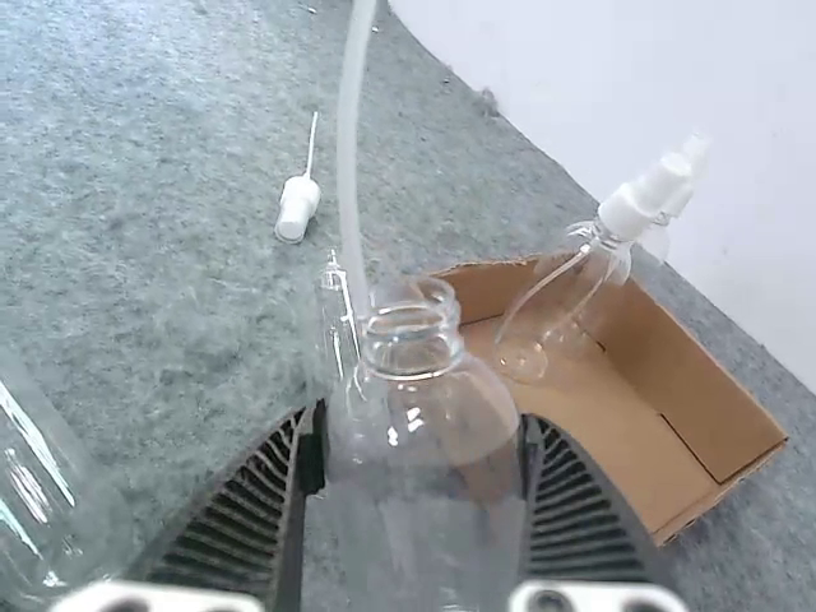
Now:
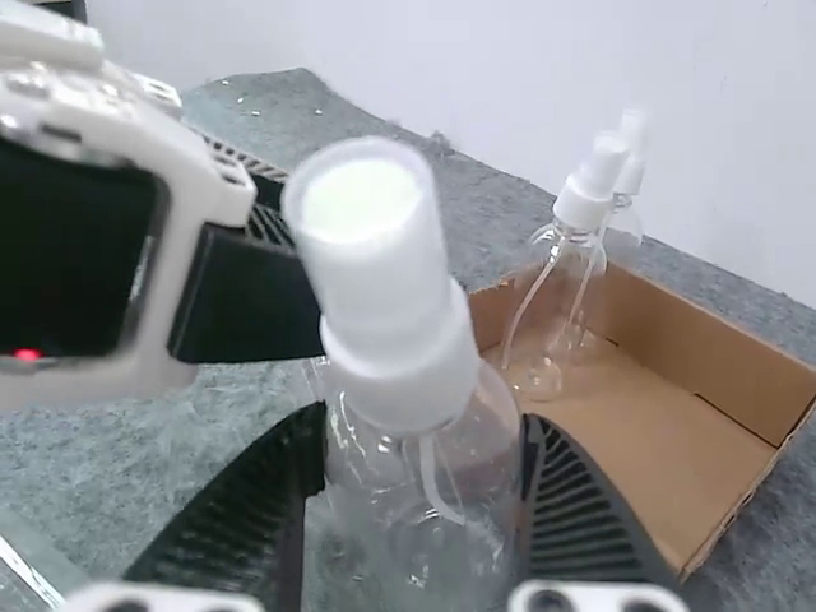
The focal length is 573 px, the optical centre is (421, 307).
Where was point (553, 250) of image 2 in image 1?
[584, 247]
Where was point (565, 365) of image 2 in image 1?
[553, 355]
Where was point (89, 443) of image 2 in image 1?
[86, 299]
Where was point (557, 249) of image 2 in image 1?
[588, 247]
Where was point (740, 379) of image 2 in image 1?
[707, 413]
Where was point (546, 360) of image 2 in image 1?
[537, 345]
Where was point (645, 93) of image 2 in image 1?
[703, 117]
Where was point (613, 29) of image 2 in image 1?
[694, 44]
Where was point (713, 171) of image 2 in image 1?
[740, 212]
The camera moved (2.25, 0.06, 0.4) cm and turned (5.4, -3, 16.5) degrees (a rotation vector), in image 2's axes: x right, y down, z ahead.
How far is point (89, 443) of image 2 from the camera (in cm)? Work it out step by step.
Same point in image 1: (86, 299)
Lens distortion: small
Without the rotation = (86, 299) rotated by (-5.4, 3, -16.5) degrees = (140, 442)
Shift in x = 140 - 89 = 51 px
Pixels from centre = 140 - 421 = -281 px
Depth = (focal length × move right - pixels from centre × move ahead) / shift = (573 × 2.25 - (-281) × 0.4) / 51 = (1289.25 - (-112.4)) / 51 = 1401.65 / 51 = 27.5 cm
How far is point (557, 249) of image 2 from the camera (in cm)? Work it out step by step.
Same point in image 1: (588, 247)
Lens distortion: small
Without the rotation = (588, 247) rotated by (-5.4, 3, -16.5) degrees = (602, 250)
Shift in x = 602 - 557 = 45 px
Pixels from centre = 602 - 421 = 181 px
Depth = (focal length × move right - pixels from centre × move ahead) / shift = (573 × 2.25 - 181 × 0.4) / 45 = (1289.25 - 72.4) / 45 = 1216.85 / 45 = 27.0 cm
